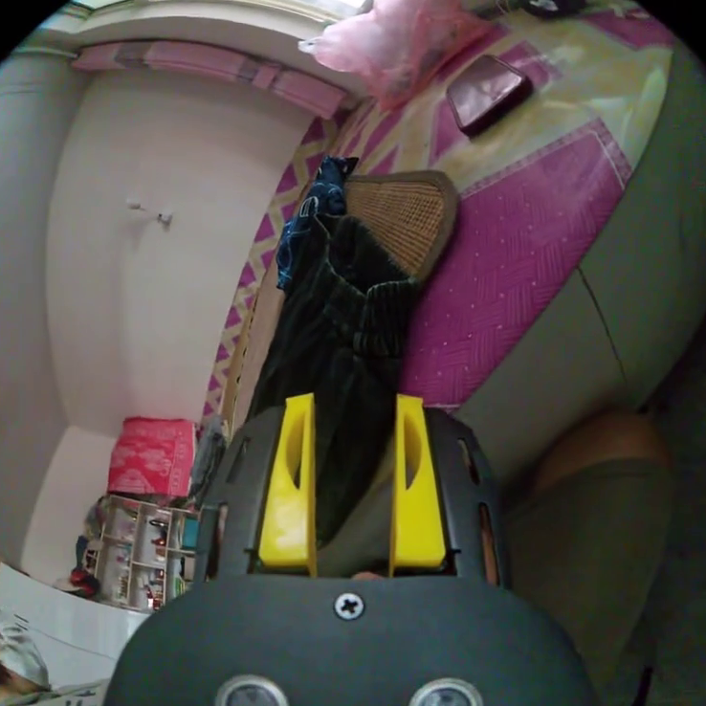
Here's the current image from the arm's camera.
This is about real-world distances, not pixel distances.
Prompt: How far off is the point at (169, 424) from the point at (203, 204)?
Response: The point at (169, 424) lies at a distance from the point at (203, 204) of about 293 cm.

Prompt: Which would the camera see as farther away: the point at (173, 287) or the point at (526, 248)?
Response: Of the point at (173, 287) and the point at (526, 248), the one sitting further away is the point at (173, 287).

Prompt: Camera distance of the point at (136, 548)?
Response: As far as I can tell, the point at (136, 548) is 217 cm from the camera.

